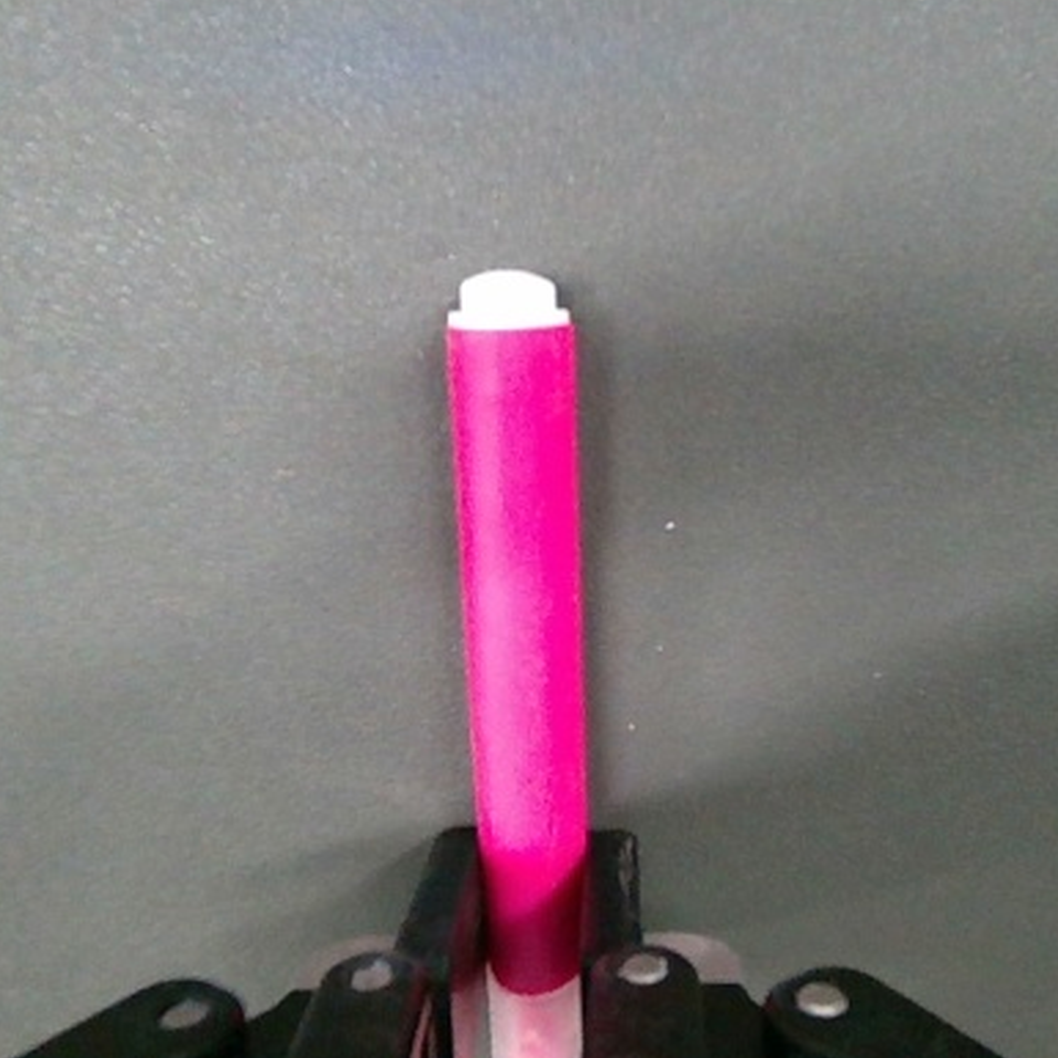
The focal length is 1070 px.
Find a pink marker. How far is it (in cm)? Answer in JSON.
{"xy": [515, 361], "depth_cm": 12.3}
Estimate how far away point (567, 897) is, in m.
0.15
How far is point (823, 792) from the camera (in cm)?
15.9
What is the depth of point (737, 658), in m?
0.15
